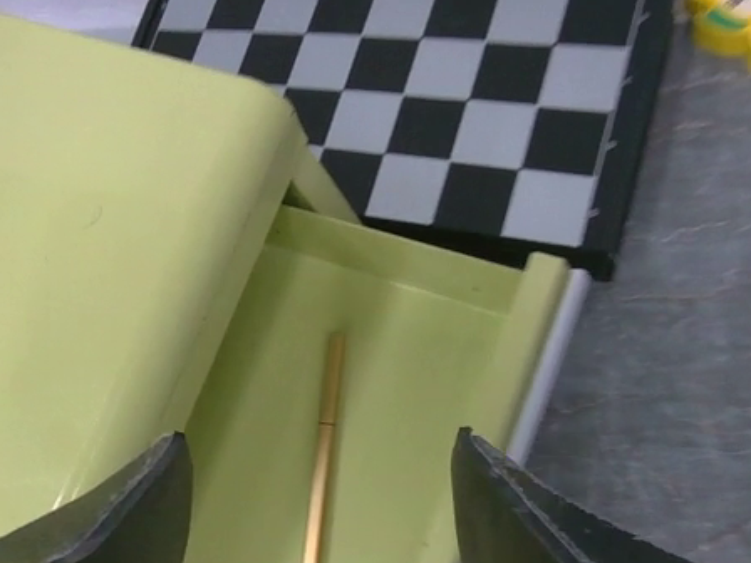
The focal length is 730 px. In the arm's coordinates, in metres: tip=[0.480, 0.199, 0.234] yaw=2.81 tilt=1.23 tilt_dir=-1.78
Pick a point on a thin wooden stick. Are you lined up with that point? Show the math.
Thin wooden stick: pixel (334, 340)
Where the gripper would land, going straight down: (474, 541)
Gap right in the picture ≈ -0.043 m
Gap up in the picture ≈ 0.079 m
Picture right, in the arm's axes = (cos(yaw), sin(yaw)) = (cos(2.81), sin(2.81)) = (-0.946, 0.326)
Picture up, in the arm's axes = (-sin(yaw), cos(yaw)) = (-0.326, -0.946)
Move = gap right × picture right + gap up × picture up = -0.043 × (-0.946, 0.326) + 0.079 × (-0.326, -0.946) = (0.015, -0.089) m
Goal = tip + move = (0.480, 0.199) + (0.015, -0.089) = (0.495, 0.110) m
Length of the move = √(0.015² + (-0.089)²) = 0.090 m
Lined up (within 0.02 m)? 0.090 ≥ 0.02, so no
